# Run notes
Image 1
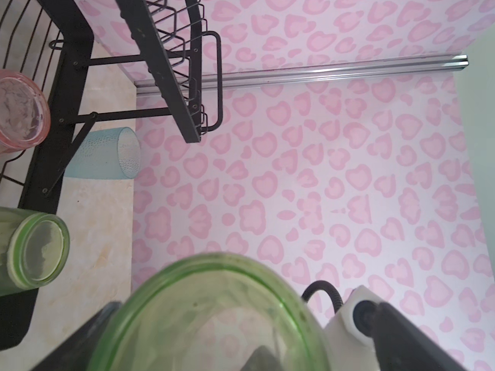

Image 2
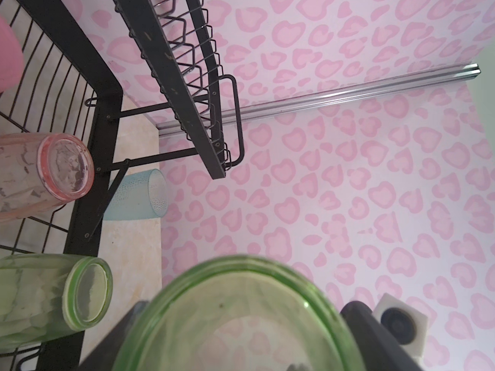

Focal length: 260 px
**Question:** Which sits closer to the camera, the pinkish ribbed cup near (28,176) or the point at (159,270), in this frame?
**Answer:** Going with the pinkish ribbed cup near (28,176).

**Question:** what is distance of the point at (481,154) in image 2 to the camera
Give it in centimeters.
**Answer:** It's roughly 71.1 centimeters from the lens.

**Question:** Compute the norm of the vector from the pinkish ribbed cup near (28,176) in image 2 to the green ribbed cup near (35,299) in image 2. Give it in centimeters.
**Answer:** approx 10.2 centimeters

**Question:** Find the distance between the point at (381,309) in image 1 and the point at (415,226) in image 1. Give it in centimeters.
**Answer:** That's roughly 74.7 centimeters.

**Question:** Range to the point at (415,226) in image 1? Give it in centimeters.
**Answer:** The depth is 70.9 centimeters.

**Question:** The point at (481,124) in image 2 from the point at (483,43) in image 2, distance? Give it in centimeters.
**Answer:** Looks like 20.2 centimeters.

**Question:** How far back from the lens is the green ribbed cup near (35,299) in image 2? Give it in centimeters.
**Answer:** It's about 22.9 centimeters away.

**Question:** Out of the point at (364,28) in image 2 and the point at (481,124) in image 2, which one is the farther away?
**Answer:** The point at (481,124) in image 2 is more distant.

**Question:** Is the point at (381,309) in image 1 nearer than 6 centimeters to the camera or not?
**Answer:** no

